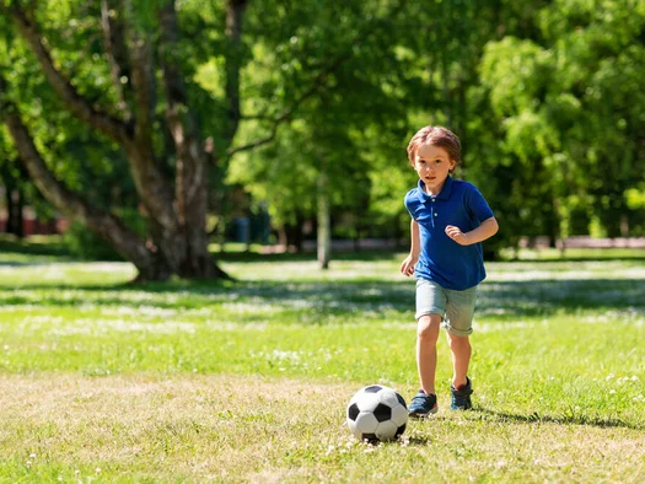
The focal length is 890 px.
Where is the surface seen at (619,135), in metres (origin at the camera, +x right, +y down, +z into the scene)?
(11.39, -4.07, 34.24)

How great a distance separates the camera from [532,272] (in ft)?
102

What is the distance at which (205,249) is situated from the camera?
24.9 meters

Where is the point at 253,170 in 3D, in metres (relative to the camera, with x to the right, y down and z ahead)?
(-3.01, -3.14, 38.99)

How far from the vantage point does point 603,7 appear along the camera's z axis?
33551mm

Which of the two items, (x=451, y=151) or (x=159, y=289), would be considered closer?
(x=451, y=151)

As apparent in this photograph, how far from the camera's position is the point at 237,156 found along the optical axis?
40.5 m

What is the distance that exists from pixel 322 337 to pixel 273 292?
29.7 ft

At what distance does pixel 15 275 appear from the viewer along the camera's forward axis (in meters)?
31.4

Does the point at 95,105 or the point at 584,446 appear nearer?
the point at 584,446

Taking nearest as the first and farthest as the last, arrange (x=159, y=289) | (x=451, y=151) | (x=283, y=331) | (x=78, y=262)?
(x=451, y=151) < (x=283, y=331) < (x=159, y=289) < (x=78, y=262)

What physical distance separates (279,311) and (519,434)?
10.00m

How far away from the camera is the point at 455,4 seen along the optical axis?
2153 centimetres

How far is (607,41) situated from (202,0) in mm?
17640

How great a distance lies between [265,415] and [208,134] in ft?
56.0

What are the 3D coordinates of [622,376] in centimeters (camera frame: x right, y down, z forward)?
(292, 131, 870)

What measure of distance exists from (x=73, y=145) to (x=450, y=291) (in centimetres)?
3801

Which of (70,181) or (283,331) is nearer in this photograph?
(283,331)

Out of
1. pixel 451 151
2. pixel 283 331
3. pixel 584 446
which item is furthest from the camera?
pixel 283 331

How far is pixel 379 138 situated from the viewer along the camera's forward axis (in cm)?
3199

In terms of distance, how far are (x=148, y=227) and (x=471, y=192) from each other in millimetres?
18326

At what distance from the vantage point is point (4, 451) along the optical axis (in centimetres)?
590

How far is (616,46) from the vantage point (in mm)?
33961
